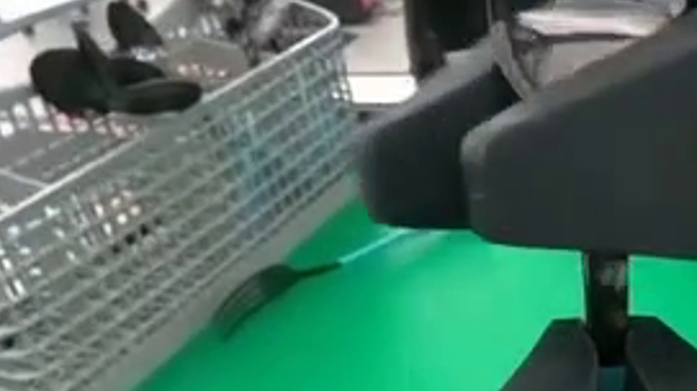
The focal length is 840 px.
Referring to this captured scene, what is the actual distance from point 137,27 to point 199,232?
0.145 metres

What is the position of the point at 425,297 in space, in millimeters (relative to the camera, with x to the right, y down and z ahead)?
(49, 64, 526)

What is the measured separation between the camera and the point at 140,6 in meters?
0.606

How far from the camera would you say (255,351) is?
1.713 ft

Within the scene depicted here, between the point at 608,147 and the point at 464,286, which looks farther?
the point at 464,286

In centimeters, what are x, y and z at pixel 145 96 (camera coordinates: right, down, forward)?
(-11.7, -5.9, 54.0)

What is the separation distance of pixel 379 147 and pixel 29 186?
415 mm

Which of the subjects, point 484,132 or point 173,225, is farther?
point 173,225

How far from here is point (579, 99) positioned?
92mm

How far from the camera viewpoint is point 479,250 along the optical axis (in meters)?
0.559

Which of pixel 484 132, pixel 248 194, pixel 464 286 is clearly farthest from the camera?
pixel 248 194

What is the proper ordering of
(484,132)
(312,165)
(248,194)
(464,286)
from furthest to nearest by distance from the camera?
(312,165)
(248,194)
(464,286)
(484,132)

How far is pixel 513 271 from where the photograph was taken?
0.527m

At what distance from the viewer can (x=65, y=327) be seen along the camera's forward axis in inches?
18.88

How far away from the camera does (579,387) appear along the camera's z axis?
3.16 inches

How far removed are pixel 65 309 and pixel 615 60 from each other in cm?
42.8

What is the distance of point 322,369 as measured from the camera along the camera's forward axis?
1.607 feet

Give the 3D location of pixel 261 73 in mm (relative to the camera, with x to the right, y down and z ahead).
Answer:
(-54, -80, 576)

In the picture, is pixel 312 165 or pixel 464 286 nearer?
pixel 464 286

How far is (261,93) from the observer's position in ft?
1.892

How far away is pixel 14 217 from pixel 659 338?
0.406m

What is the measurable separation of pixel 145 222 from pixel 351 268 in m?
0.137
